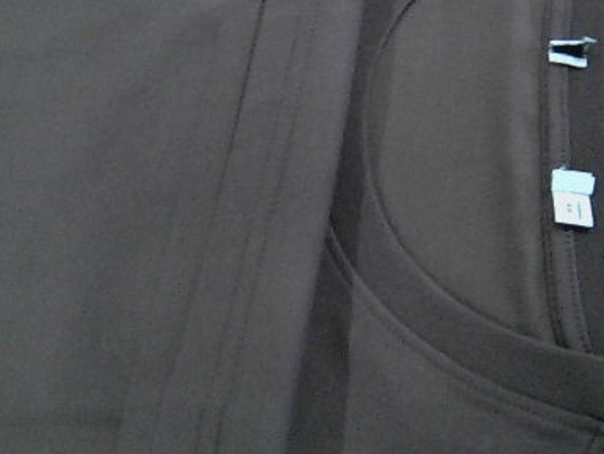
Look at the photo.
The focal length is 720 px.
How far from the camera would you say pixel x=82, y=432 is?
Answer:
0.222 m
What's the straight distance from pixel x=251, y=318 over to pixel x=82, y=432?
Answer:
0.060 m
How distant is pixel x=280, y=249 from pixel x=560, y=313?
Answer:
0.090 m
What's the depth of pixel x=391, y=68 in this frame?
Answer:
0.253 m
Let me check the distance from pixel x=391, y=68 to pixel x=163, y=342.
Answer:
0.121 m
